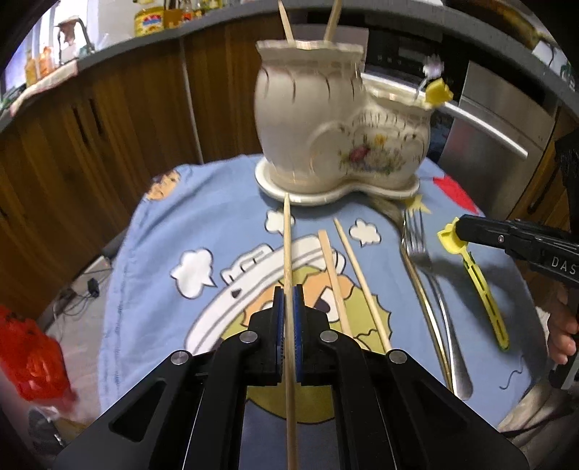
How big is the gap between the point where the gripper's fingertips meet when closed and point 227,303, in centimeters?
5.2

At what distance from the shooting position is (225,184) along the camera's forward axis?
0.233 m

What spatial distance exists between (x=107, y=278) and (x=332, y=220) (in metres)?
0.949

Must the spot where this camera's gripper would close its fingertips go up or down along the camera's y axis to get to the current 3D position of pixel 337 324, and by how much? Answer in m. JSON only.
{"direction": "down", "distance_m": 0.025}

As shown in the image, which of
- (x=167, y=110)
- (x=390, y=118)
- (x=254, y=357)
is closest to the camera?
(x=254, y=357)

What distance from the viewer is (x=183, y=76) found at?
60.9 cm

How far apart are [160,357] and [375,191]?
0.234 m

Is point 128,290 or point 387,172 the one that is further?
point 387,172

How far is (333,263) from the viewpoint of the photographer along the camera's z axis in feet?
0.578

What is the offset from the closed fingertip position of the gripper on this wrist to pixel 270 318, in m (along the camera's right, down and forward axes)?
(-0.008, 0.001, -0.036)

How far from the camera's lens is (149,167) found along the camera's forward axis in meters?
0.720

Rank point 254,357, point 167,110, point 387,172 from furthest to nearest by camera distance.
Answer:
point 167,110, point 387,172, point 254,357

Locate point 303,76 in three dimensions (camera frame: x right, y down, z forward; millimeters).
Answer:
(9, -108, 120)

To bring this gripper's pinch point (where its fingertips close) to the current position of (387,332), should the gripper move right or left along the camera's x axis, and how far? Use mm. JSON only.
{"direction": "right", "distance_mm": 71}

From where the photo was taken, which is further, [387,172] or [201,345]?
[387,172]

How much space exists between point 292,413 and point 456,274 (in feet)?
0.601

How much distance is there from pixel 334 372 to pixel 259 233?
0.484 ft

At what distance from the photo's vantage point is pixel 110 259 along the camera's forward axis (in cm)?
72.5

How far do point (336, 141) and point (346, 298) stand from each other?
118 mm

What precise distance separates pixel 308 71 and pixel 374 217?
0.498 ft

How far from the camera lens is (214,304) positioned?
152 mm

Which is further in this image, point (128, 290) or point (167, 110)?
point (167, 110)

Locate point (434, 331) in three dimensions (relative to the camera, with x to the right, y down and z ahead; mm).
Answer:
(110, 70, 133)

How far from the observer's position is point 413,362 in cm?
6.0

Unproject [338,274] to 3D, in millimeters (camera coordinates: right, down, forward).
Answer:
(38, 28, 172)

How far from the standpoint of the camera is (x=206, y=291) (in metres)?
0.158

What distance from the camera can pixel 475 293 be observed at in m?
0.152
